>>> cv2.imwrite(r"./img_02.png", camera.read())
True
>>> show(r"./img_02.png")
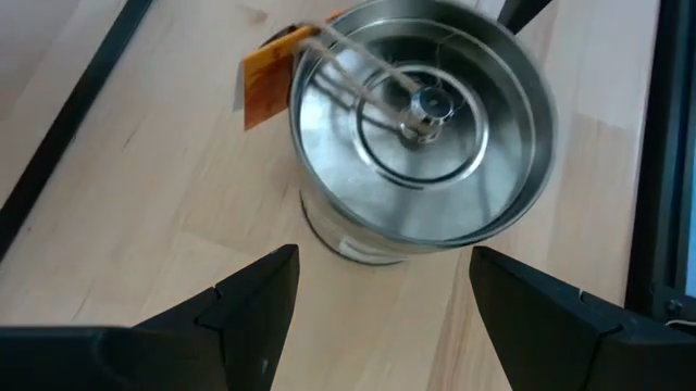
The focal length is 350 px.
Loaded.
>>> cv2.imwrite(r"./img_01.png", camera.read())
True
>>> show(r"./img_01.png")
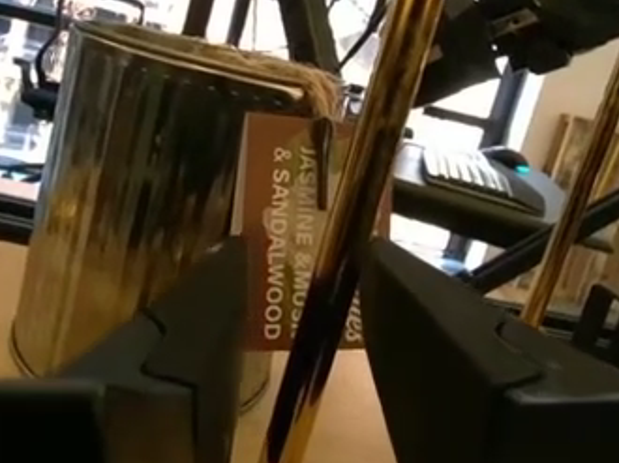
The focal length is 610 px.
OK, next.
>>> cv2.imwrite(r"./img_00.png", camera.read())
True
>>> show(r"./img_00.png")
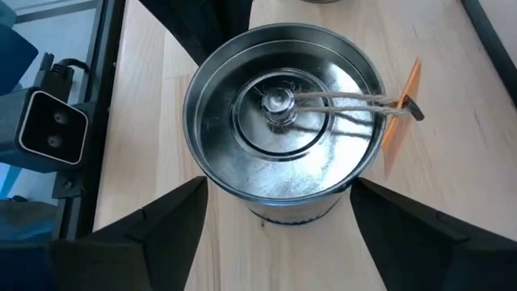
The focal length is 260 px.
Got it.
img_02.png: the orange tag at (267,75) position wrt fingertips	Left by 0.038 m, up by 0.054 m, forward by 0.026 m.
